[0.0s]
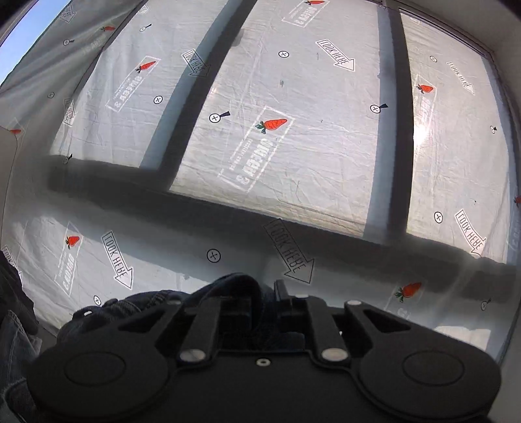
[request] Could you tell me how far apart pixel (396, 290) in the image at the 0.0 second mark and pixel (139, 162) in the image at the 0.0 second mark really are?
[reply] 689mm
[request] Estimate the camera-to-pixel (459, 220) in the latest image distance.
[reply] 477mm
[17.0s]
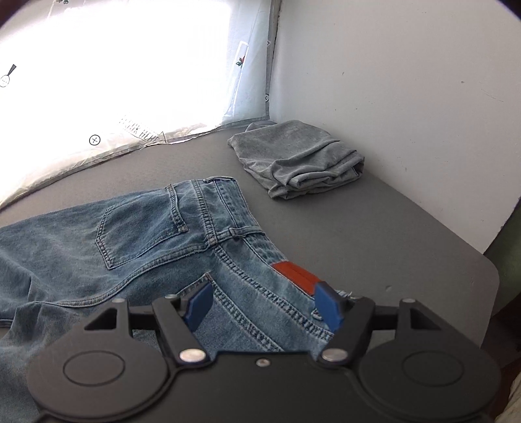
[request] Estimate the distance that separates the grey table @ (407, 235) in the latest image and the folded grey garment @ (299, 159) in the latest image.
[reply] 246mm
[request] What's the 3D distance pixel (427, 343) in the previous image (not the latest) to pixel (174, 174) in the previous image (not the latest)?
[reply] 574mm
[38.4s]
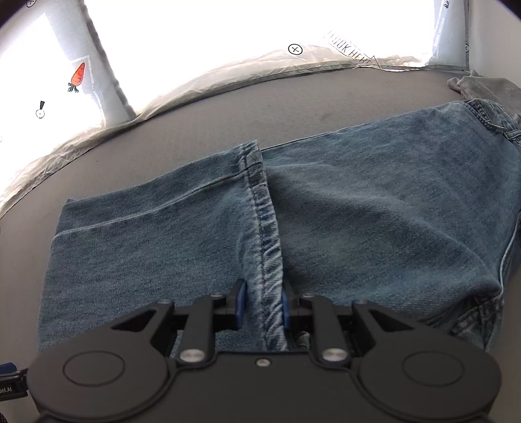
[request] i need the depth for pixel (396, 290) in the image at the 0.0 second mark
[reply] 475mm
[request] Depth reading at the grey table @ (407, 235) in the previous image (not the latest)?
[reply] 383mm
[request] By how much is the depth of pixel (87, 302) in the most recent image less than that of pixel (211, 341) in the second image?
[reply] 59mm
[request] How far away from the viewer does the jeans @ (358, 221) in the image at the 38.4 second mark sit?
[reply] 161mm
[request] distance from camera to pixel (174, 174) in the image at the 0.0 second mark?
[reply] 538mm
